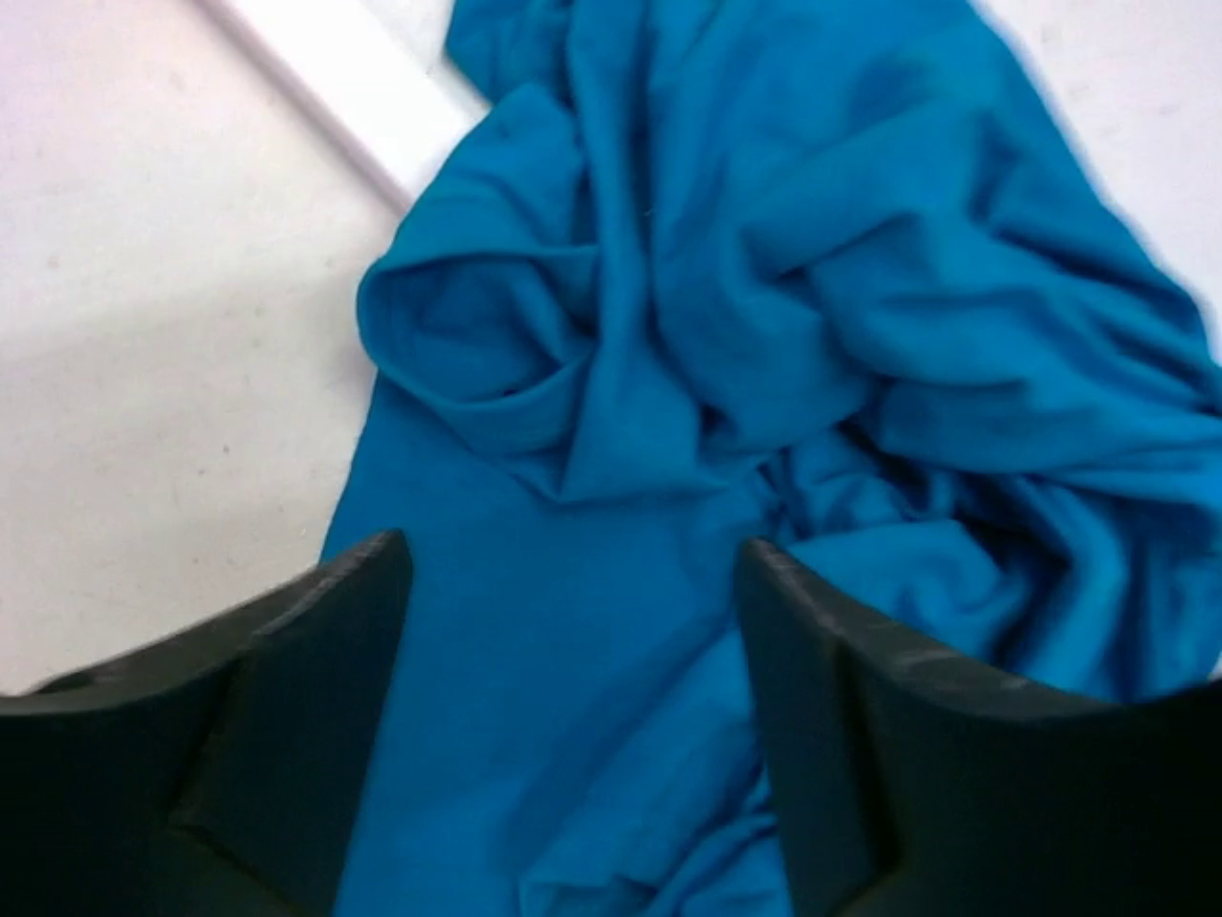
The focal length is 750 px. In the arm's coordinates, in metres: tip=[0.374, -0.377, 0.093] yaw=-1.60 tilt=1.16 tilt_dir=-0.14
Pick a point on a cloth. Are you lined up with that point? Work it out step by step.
Cloth: at (774, 268)
Where the gripper would land if lowered vertically: (520, 582)
Error right in the image ≈ 0.046 m
Error up in the image ≈ 0.066 m
Image right, in the arm's axes = (cos(yaw), sin(yaw)) = (cos(-1.60), sin(-1.60)) = (-0.029, -1.000)
Image up, in the arm's axes = (-sin(yaw), cos(yaw)) = (1.000, -0.029)
Move = error right × image right + error up × image up = 0.046 × (-0.029, -1.000) + 0.066 × (1.000, -0.029) = (0.065, -0.048) m
New position = tip + move = (0.374, -0.377) + (0.065, -0.048) = (0.439, -0.425) m
Distance to move = √(0.065² + (-0.048)²) = 0.081 m
Lined up (within 0.02 m)? 0.081 ≥ 0.02, so no
